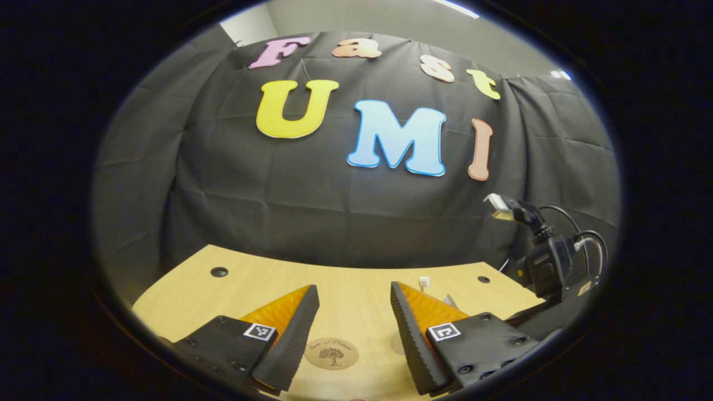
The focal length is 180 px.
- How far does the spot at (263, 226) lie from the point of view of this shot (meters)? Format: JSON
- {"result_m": 0.659}
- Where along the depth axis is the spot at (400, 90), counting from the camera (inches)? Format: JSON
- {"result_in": 25.6}
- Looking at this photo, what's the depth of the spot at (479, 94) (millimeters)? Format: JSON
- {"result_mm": 633}
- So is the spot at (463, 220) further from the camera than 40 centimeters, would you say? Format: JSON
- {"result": true}
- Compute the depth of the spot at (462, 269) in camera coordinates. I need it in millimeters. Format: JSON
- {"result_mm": 614}
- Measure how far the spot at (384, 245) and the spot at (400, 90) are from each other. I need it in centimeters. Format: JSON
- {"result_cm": 80.1}
